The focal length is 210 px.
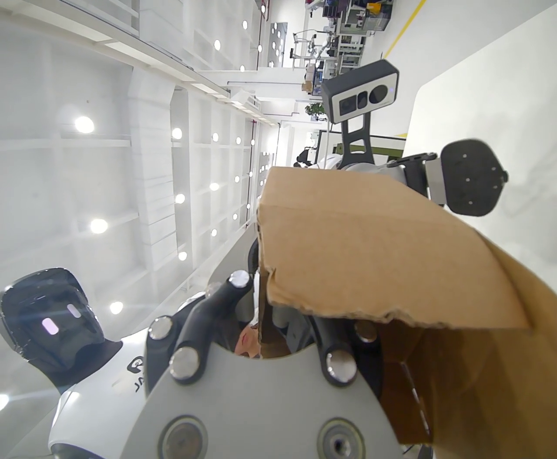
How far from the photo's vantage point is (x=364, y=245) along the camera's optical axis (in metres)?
0.071

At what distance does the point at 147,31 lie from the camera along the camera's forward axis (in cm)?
341.5

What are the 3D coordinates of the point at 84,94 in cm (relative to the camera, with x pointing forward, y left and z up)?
(305.6, 295.5, 191.3)

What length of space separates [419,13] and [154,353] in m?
2.574

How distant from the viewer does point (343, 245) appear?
2.81 inches

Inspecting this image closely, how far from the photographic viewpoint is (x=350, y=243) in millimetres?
72

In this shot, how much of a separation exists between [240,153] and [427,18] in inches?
243.63

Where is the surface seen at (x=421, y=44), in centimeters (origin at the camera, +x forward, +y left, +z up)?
(149.5, -119.7, 135.9)

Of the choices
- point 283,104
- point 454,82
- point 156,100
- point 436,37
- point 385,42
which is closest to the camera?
point 454,82

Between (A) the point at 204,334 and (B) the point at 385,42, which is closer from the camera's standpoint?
(A) the point at 204,334

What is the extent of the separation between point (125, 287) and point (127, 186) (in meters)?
2.039

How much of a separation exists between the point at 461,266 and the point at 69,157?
448.4 centimetres

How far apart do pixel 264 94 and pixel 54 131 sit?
427.2 centimetres

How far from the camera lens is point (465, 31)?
994 mm

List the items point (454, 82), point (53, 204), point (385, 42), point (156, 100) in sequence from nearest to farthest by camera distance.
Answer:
1. point (454, 82)
2. point (385, 42)
3. point (53, 204)
4. point (156, 100)

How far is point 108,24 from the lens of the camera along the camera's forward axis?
8.685ft

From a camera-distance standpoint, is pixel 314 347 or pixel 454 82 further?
pixel 454 82

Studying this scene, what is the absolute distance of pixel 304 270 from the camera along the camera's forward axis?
0.066m

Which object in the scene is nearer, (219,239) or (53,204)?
(53,204)

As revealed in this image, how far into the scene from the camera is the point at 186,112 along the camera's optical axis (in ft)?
15.702

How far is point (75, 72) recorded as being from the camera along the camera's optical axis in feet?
9.441

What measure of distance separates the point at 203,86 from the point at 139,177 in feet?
8.132

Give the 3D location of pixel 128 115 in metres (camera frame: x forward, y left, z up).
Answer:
(3.769, 2.684, 1.874)
